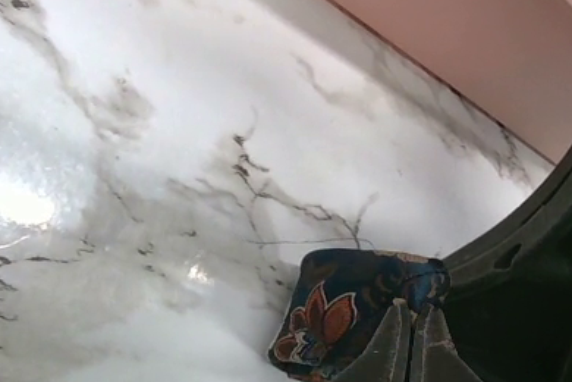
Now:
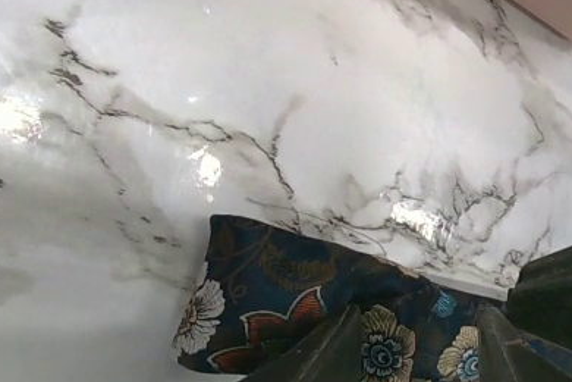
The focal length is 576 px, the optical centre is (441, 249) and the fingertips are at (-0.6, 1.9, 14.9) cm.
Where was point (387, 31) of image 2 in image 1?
[435, 155]
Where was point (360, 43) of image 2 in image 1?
[417, 161]
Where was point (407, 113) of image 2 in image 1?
[444, 212]
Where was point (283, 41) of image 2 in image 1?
[369, 157]
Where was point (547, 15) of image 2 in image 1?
[545, 150]
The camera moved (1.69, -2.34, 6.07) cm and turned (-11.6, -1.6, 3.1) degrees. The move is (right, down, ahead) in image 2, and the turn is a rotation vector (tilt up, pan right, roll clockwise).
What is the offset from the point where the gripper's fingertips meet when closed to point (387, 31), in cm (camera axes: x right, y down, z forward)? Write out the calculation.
In image 1: (435, 155)
Lens distortion: small
With the camera's turn undone = (435, 155) rotated by (11.6, 1.6, -3.1) degrees = (443, 30)
Parallax in x = 443 - 387 = 56 px
Pixels from centre = 443 - 441 = 2 px
Depth = (focal length × move right - pixels from centre × move ahead) / parallax = (576 × 1.69 - 2 × 6.07) / 56 = (973.44 - 12.14) / 56 = 961.3 / 56 = 17.2 cm
Right of the camera = (x - centre x) × depth / focal length = (387 - 441) × 17.2 / 576 = -1.6 cm
Down from the camera = (y - centre y) × depth / focal length = (31 - 249) × 17.2 / 576 = -6.5 cm
From the fingertips = (right, down, depth) - fingertips = (-1.6, -6.5, 17.2) - (-0.6, 1.9, 14.9) = (-1.0, -8.4, 2.3) cm
Between the fingers? no
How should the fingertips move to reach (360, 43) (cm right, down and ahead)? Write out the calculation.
In image 1: (417, 161)
Lens distortion: small
With the camera's turn undone = (417, 161) rotated by (11.6, 1.6, -3.1) degrees = (424, 37)
Parallax in x = 424 - 360 = 64 px
Pixels from centre = 424 - 441 = -17 px
Depth = (focal length × move right - pixels from centre × move ahead) / parallax = (576 × 1.69 - (-17) × 6.07) / 64 = (973.44 - (-103.19)) / 64 = 1076.63 / 64 = 16.8 cm
Right of the camera = (x - centre x) × depth / focal length = (360 - 441) × 16.8 / 576 = -2.4 cm
Down from the camera = (y - centre y) × depth / focal length = (43 - 249) × 16.8 / 576 = -6.0 cm
From the fingertips = (right, down, depth) - fingertips = (-2.4, -6.0, 16.8) - (-0.6, 1.9, 14.9) = (-1.8, -7.9, 1.9) cm
Between the fingers? no
